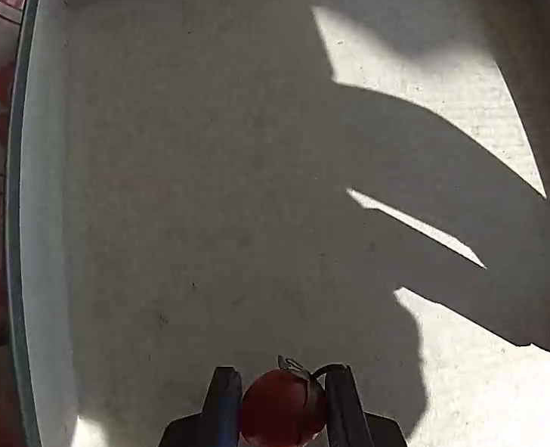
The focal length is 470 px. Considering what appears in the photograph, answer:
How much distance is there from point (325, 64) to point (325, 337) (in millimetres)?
95

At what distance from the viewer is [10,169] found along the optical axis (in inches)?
4.44

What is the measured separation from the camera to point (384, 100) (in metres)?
0.159

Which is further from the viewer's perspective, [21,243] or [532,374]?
[532,374]

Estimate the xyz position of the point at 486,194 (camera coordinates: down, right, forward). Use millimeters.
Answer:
(-11, 74, 151)

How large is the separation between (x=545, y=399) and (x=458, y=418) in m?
0.035

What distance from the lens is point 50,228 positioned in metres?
0.128

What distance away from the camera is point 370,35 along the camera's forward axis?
0.167m

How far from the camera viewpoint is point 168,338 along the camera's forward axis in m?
0.134

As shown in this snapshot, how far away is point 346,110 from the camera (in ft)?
0.516

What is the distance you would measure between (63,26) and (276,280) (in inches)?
4.88

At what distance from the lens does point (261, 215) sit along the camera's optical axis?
14.6cm

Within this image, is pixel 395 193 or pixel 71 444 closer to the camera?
pixel 71 444

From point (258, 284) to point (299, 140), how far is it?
50 millimetres

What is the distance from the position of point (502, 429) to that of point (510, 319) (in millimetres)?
37

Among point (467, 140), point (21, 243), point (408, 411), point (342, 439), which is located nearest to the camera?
point (342, 439)

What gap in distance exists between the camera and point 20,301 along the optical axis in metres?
0.105

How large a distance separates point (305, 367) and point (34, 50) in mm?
130

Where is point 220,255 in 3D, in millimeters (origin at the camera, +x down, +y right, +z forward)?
(10, -17, 142)

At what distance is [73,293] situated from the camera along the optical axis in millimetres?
135

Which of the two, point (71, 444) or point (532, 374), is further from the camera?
point (532, 374)

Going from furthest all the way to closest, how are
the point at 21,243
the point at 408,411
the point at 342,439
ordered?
the point at 408,411
the point at 21,243
the point at 342,439

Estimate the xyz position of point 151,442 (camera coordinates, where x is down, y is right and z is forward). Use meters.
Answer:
(0.065, -0.037, 0.126)
